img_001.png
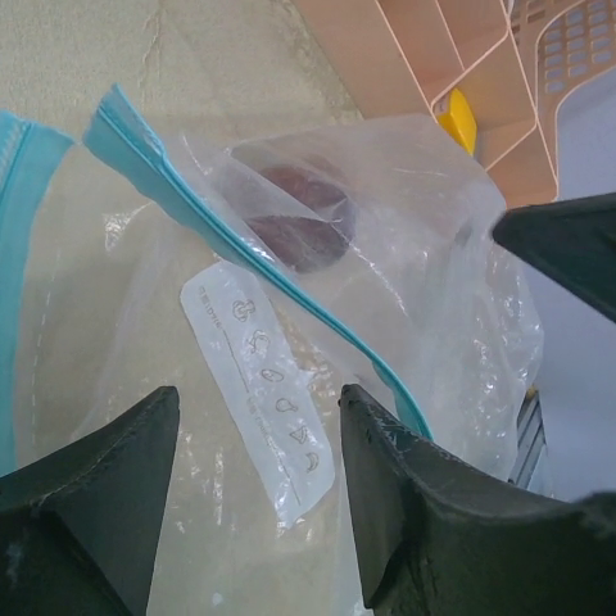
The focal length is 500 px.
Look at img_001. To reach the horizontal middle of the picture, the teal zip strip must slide right.
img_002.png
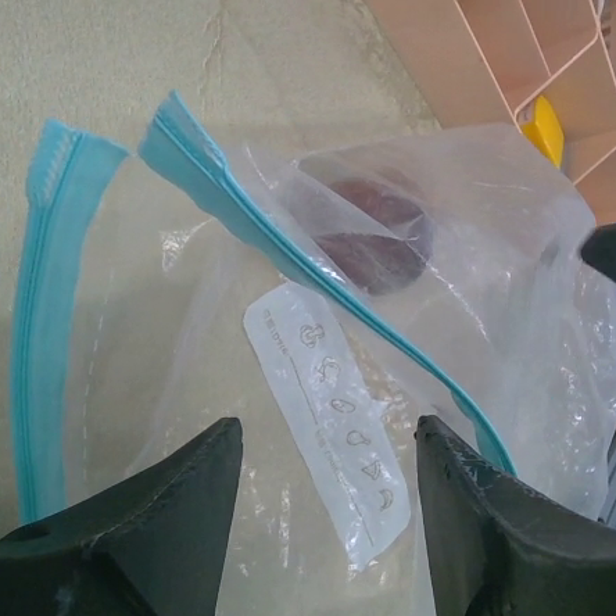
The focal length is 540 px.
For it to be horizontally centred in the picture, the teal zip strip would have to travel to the right.
